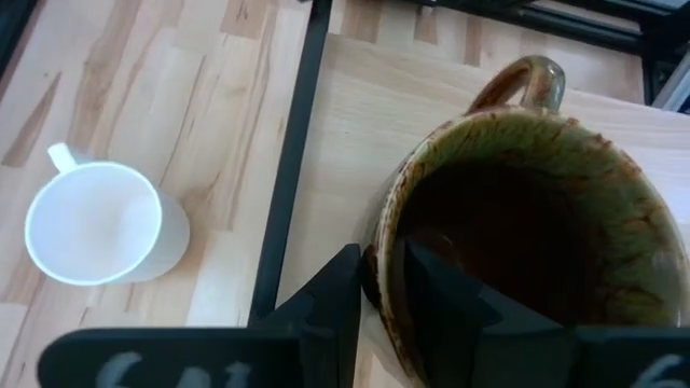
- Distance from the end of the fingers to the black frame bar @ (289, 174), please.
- approximately 0.094 m
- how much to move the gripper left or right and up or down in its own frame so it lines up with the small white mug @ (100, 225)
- left 0.227 m, down 0.071 m
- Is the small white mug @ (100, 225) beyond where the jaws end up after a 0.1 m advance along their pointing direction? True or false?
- true
